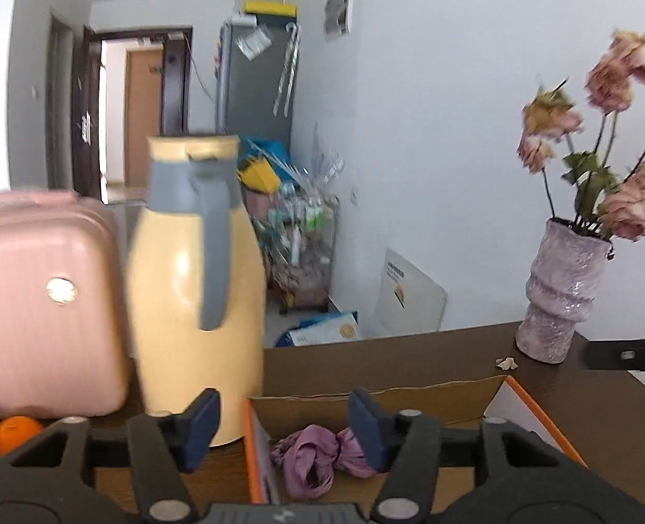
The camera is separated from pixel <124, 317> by 0.354 meters.
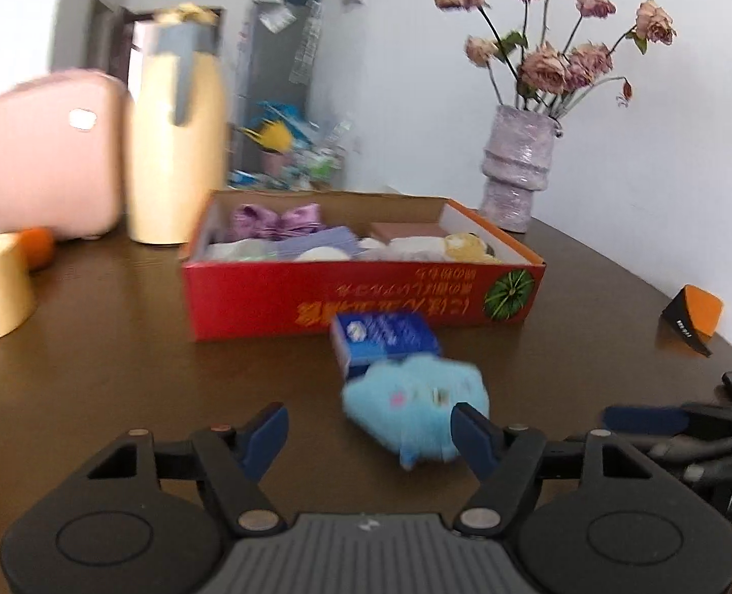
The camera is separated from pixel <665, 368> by 0.327 meters.
